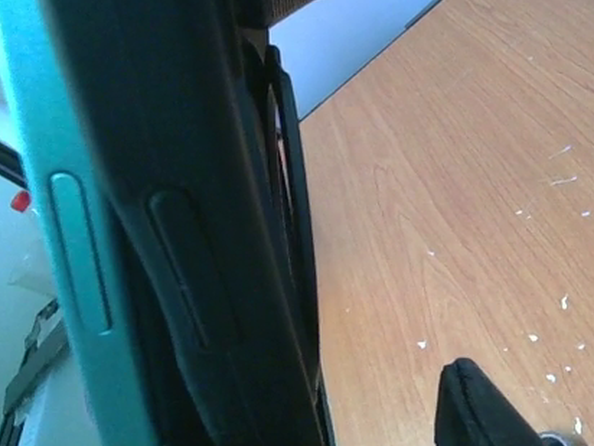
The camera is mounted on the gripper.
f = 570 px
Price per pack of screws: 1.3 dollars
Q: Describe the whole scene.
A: A teal object and a black one, each with a long rounded mark on its side, fill much of the left side of the view. Behind them is a brown wood-grain surface scattered with small pale scraps, with a dark object poking in at the bottom edge. A small red item is visible at the far left.
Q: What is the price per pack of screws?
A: 1.3 dollars
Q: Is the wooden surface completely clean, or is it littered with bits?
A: It is littered with small pale bits.
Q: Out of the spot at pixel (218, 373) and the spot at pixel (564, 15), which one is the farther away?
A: It's the spot at pixel (564, 15).
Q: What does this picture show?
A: It shows a close-up of teal and black objects in front of a wood-grain surface dotted with small pale scraps.
